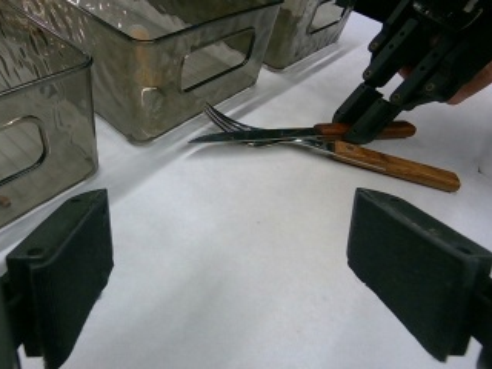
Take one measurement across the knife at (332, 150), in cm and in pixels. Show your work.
Real size ~ 17.3 cm
Endpoints: (234, 132), (456, 174)
Size in pixels = sqrt((456 - 234)**2 + (174 - 132)**2) = 226 px
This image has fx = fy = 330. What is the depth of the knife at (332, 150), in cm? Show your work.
Depth = focal length * real size / size in pixels = 330 * 17.3 / 226 = 25.3 cm
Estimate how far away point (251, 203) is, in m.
0.215
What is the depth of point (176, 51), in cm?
20.0
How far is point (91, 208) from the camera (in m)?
0.086
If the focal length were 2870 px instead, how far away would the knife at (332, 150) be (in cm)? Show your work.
Depth = focal length * real size / size in pixels = 2870 * 17.3 / 226 = 219.7 cm
